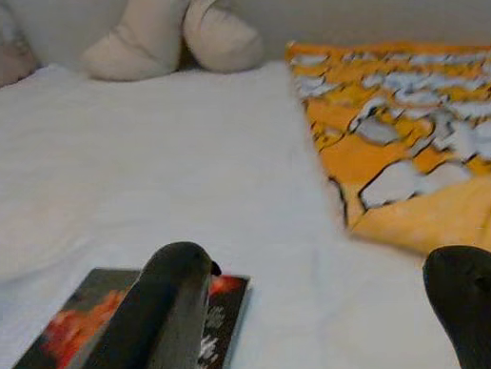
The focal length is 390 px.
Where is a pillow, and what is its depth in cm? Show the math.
Location: (223, 43)
Edge pixels: (185, 16), (254, 66)
Apparent size = √((254 - 185)² + (66 - 16)²) = 85 px
Real size ≈ 20.8 cm
Distance from the camera = focal length × real size / apparent size = 390 × 20.8 / 85 = 95.4 cm
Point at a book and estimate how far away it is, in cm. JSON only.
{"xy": [92, 304], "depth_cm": 30.0}
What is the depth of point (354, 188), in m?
0.431
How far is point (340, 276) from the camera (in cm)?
32.6
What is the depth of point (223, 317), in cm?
28.4
